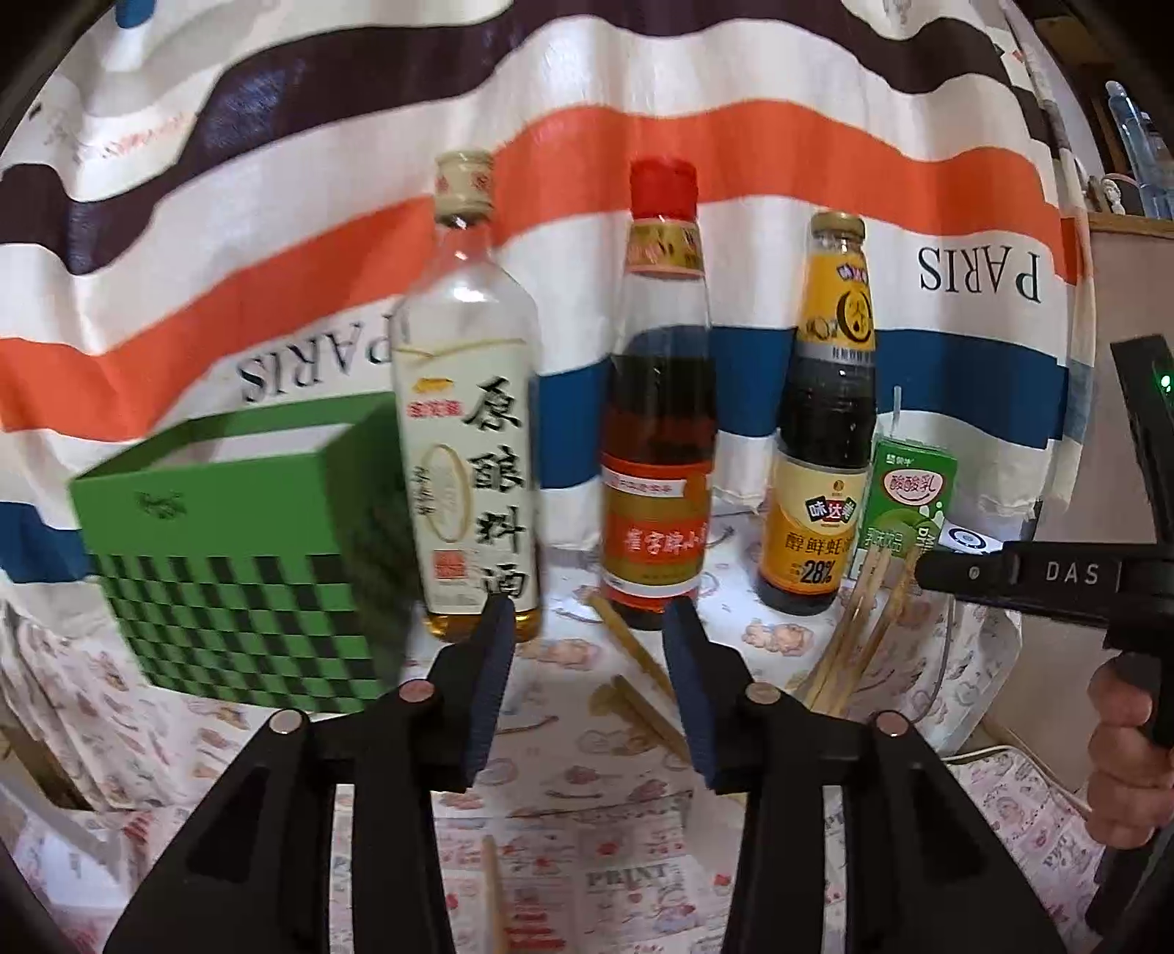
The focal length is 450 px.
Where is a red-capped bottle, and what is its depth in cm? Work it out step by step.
Position in the image: (657, 454)
Edge pixels: (605, 390), (715, 399)
Apparent size = sqrt((715 - 605)**2 + (399 - 390)**2) = 110 px
True size ~ 5.7 cm
Depth = focal length * true size / apparent size = 450 * 5.7 / 110 = 23.3 cm
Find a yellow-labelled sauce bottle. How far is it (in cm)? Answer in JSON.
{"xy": [818, 470], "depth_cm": 22.5}
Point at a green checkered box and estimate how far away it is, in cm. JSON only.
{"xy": [221, 543], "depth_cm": 13.6}
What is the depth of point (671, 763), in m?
0.260
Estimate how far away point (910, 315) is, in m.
0.248
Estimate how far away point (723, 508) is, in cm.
33.9
